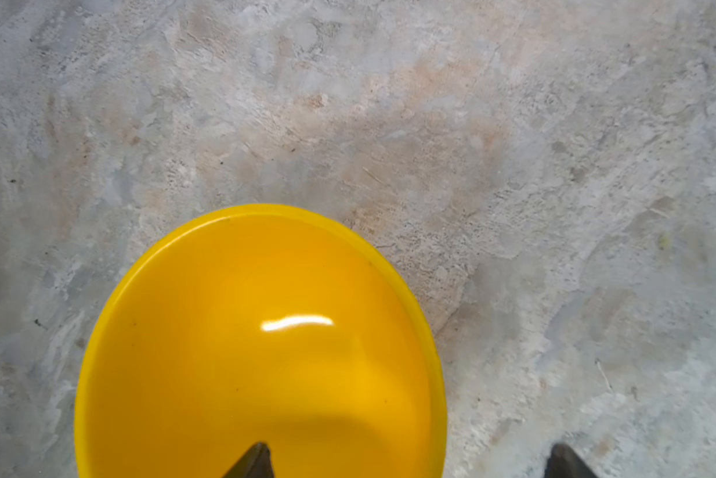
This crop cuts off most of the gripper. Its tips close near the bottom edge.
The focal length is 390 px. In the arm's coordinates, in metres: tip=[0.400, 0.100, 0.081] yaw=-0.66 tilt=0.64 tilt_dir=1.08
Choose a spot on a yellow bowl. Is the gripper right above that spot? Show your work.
Yellow bowl: at (261, 337)
Going straight down, the gripper lands at: (436, 403)
Gap right in the image ≈ -0.067 m
Gap up in the image ≈ 0.026 m
Image right, in the arm's axes = (cos(yaw), sin(yaw)) = (cos(-0.66), sin(-0.66)) = (0.790, -0.613)
Image up, in the arm's axes = (-sin(yaw), cos(yaw)) = (0.613, 0.790)
Move = gap right · image right + gap up · image up = -0.067 · (0.790, -0.613) + 0.026 · (0.613, 0.790) = (-0.037, 0.062) m
Goal = tip + move = (0.400, 0.100) + (-0.037, 0.062) = (0.363, 0.162) m
Distance to move = √((-0.037)² + 0.062²) = 0.072 m
Lined up (within 0.02 m)? 0.072 ≥ 0.02, so no
